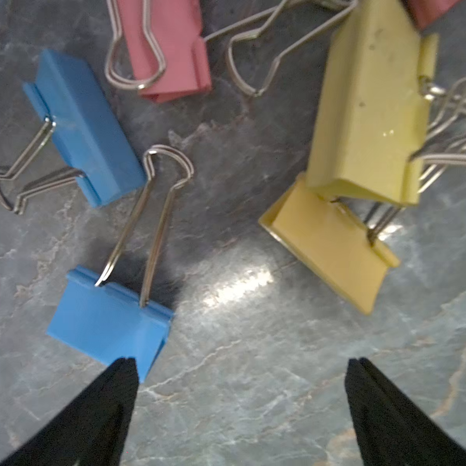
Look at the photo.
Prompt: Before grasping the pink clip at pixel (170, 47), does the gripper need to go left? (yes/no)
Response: yes

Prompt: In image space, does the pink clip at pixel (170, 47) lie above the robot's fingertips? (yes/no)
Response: yes

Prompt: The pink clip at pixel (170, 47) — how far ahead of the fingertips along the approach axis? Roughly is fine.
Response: roughly 0.04 metres

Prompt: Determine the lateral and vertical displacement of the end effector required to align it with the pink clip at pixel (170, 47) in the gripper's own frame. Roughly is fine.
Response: 0.02 metres left; 0.10 metres up

